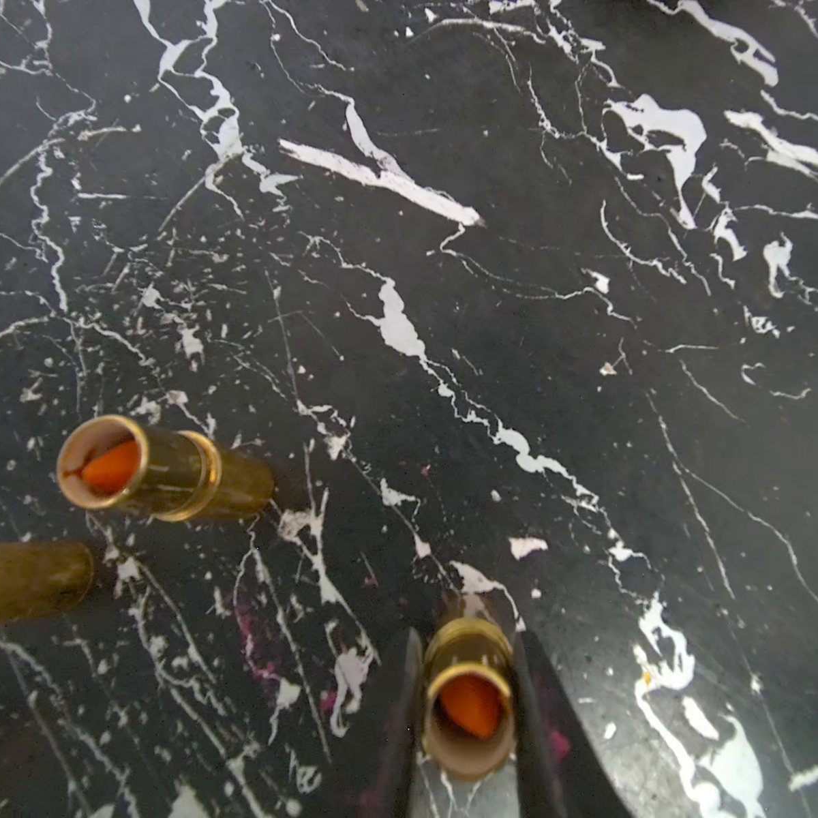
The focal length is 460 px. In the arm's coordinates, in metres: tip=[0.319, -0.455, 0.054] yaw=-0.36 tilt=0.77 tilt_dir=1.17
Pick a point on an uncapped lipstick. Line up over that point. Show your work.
Uncapped lipstick: at (470, 696)
Going straight down, the gripper lands at: (472, 657)
Offset right in the image ≈ -0.001 m
Offset up in the image ≈ -0.004 m
Image right, in the arm's axes = (cos(yaw), sin(yaw)) = (cos(-0.36), sin(-0.36)) = (0.936, -0.352)
Image up, in the arm's axes = (-sin(yaw), cos(yaw)) = (0.352, 0.936)
Move = offset right × image right + offset up × image up = -0.001 × (0.936, -0.352) + (-0.004) × (0.352, 0.936) = (-0.002, -0.003) m
New position = tip + move = (0.319, -0.455) + (-0.002, -0.003) = (0.317, -0.458) m
Length of the move = √((-0.002)² + (-0.003)²) = 0.004 m
Lined up already (within 0.02 m)? 0.004 < 0.02, so yes
